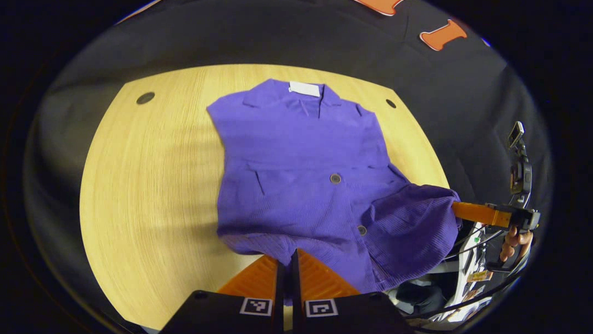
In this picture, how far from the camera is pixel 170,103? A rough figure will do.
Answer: approximately 35 centimeters
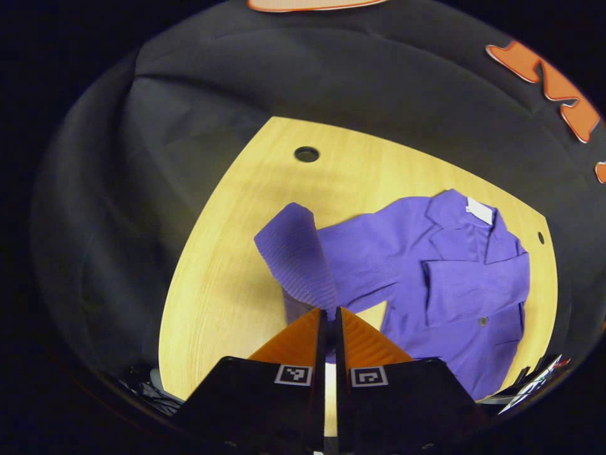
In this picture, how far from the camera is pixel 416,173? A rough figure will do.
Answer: approximately 42 centimeters
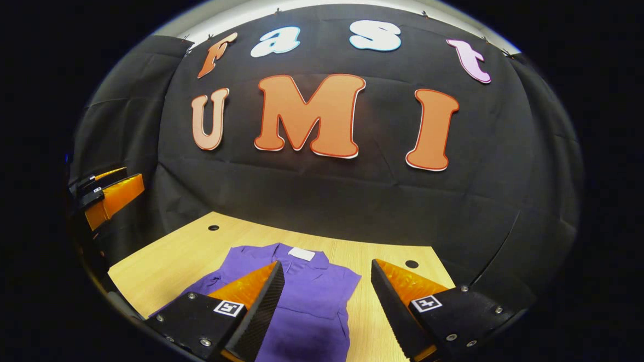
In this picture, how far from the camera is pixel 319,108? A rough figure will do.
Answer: approximately 49 centimeters
